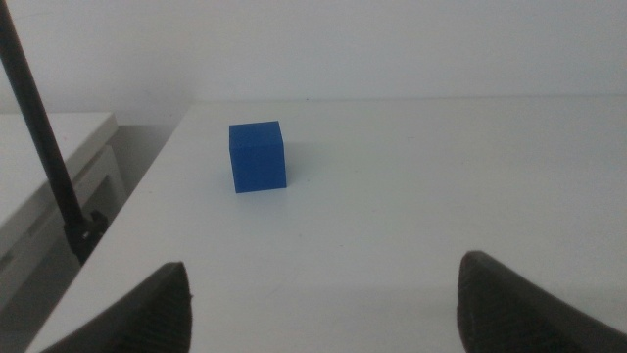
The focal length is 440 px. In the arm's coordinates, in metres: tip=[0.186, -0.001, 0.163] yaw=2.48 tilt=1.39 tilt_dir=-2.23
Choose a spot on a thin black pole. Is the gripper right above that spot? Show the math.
Thin black pole: pixel (12, 53)
Where the gripper would land: below the picture
Gap right in the picture: about -0.271 m
Gap up in the picture: about 0.314 m
Picture right, in the arm's axes = (cos(yaw), sin(yaw)) = (cos(2.48), sin(2.48)) = (-0.789, 0.614)
Picture up, in the arm's axes = (-sin(yaw), cos(yaw)) = (-0.614, -0.789)
Move = gap right * picture right + gap up * picture up = -0.271 * (-0.789, 0.614) + 0.314 * (-0.614, -0.789) = (0.021, -0.414) m
New position = tip + move = (0.186, -0.001) + (0.021, -0.414) = (0.207, -0.415) m
Length of the move = sqrt(0.021^2 + (-0.414)^2) = 0.415 m
Lined up (within 0.02 m)? 0.415 >= 0.02, so no
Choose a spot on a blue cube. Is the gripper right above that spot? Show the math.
Blue cube: pixel (256, 138)
Where the gripper would land: below the picture
Gap right in the picture: about -0.060 m
Gap up in the picture: about 0.308 m
Picture right, in the arm's axes = (cos(yaw), sin(yaw)) = (cos(2.48), sin(2.48)) = (-0.789, 0.614)
Picture up, in the arm's axes = (-sin(yaw), cos(yaw)) = (-0.614, -0.789)
Move = gap right * picture right + gap up * picture up = -0.060 * (-0.789, 0.614) + 0.308 * (-0.614, -0.789) = (-0.142, -0.280) m
New position = tip + move = (0.186, -0.001) + (-0.142, -0.280) = (0.044, -0.281) m
Length of the move = sqrt((-0.142)^2 + (-0.280)^2) = 0.314 m
Lined up (within 0.02 m)? 0.314 >= 0.02, so no
